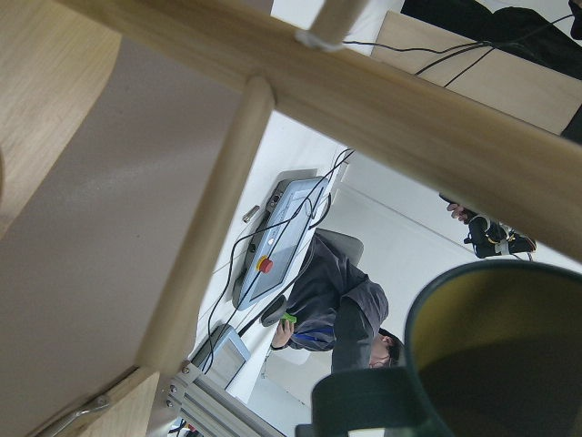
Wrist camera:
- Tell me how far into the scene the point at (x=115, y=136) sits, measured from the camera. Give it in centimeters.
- 25.1 centimeters.
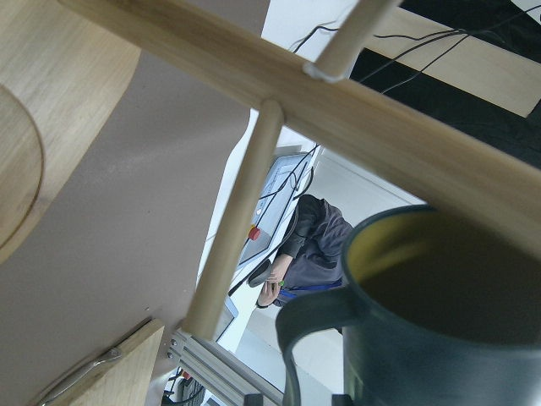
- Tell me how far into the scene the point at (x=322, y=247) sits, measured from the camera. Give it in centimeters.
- 156.8 centimeters.
